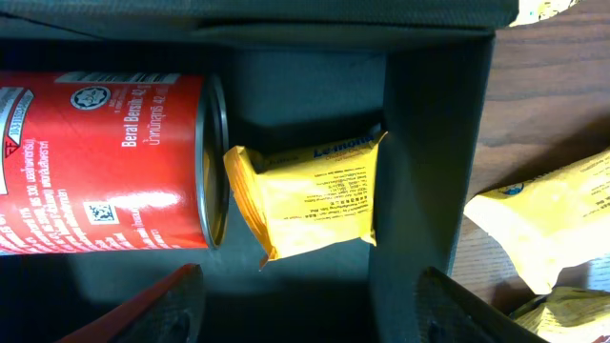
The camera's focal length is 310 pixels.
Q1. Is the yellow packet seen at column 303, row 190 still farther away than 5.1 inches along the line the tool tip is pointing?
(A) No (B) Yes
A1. (A)

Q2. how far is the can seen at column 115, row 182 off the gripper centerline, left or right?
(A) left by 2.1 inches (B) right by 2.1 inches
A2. (A)

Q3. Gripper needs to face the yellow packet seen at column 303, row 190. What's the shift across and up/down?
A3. left by 0.0 inches, then up by 0.1 inches

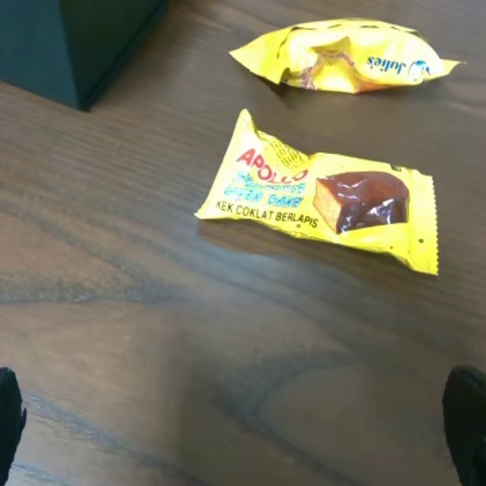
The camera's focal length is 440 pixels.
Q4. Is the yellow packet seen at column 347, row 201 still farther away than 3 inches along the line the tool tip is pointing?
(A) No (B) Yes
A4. (B)

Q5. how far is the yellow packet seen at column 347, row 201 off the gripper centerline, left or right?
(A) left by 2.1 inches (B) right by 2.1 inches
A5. (B)

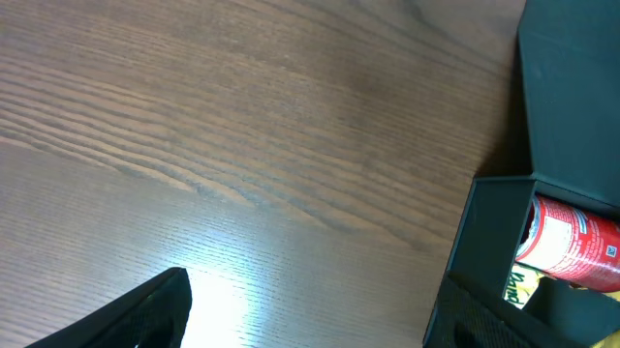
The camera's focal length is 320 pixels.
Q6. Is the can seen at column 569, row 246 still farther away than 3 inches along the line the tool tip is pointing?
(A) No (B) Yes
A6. (B)

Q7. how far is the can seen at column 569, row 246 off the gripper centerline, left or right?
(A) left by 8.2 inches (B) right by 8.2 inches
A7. (B)

